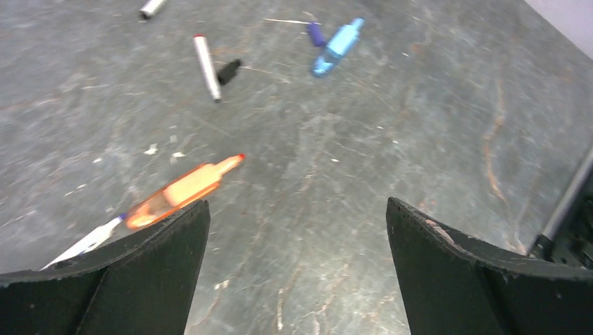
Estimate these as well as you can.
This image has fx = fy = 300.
Input: Which way in the image should the orange marker at 196,183 be dragged so it ends up nearer the purple cap at 314,31, left or right?
[A] left
[B] right
Output: [B]
Input: If a sheet were pulled sideways across the picture so it covered the blue marker at 345,38 before the orange marker at 196,183, which side would it come from, left or right?
[A] right
[B] left
Output: [A]
